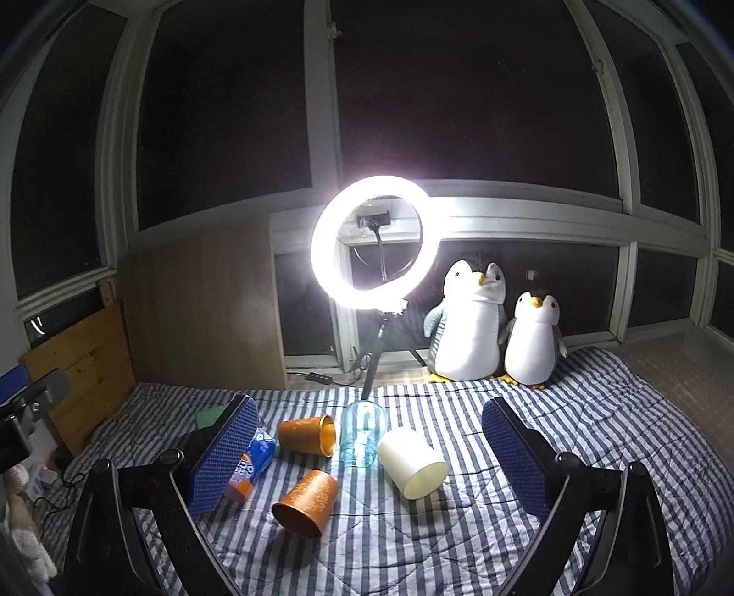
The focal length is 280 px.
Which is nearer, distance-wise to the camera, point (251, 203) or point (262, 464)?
point (262, 464)

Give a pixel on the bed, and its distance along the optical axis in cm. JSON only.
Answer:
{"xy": [597, 427], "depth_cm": 37.2}

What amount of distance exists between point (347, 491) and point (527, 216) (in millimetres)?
691

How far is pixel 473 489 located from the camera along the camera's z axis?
13.65 inches

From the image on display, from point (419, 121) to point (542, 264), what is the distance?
1.653ft

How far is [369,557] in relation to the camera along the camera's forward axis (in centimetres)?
26.2

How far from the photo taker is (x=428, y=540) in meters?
0.28

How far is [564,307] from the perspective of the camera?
2.342ft

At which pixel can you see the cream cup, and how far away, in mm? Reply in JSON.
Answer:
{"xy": [413, 463], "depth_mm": 342}

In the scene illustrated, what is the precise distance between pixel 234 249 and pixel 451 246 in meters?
0.52

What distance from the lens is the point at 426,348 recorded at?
739mm

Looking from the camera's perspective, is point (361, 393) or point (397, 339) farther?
point (397, 339)

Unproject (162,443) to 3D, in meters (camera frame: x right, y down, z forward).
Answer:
(-0.447, 0.274, 0.447)

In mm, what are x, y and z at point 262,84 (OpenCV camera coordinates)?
(-277, -607, 510)

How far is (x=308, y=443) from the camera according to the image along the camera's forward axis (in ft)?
1.40

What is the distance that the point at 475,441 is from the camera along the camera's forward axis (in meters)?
0.44

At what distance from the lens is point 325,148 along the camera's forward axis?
1.843 ft

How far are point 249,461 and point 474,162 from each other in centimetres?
79.4

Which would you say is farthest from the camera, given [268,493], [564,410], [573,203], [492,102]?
[573,203]
